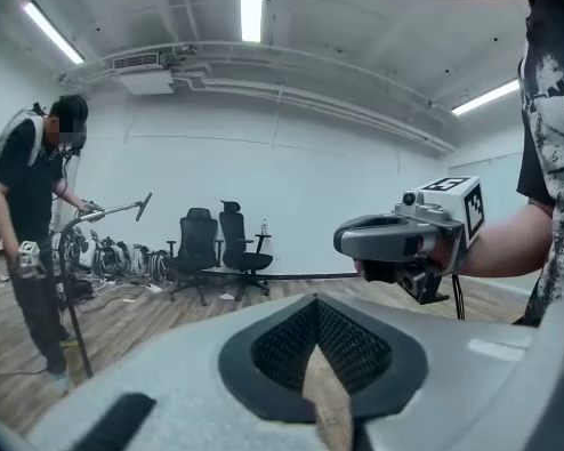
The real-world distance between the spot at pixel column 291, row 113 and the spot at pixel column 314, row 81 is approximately 0.69 m.
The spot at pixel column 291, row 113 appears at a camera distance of 2.61 m.
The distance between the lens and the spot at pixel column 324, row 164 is 2.70 m.
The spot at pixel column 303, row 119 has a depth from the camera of 2.63 m.
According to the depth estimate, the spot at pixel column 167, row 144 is 2.46 m from the camera.
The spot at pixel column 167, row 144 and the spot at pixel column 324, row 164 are 2.63 m apart.
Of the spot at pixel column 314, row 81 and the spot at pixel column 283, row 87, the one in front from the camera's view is the spot at pixel column 283, row 87.
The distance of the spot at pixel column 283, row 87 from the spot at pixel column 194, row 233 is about 2.35 m.
